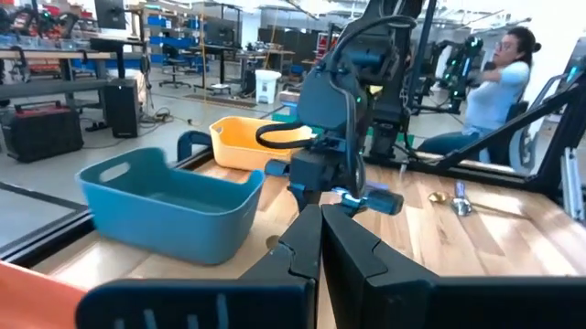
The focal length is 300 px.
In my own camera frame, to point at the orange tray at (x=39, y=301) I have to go down.
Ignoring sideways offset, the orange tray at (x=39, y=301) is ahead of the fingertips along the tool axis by 9 cm.
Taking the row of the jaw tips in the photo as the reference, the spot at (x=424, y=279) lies below it.
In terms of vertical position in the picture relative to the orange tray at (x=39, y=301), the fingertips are further up.
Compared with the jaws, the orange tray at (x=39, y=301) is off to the left.
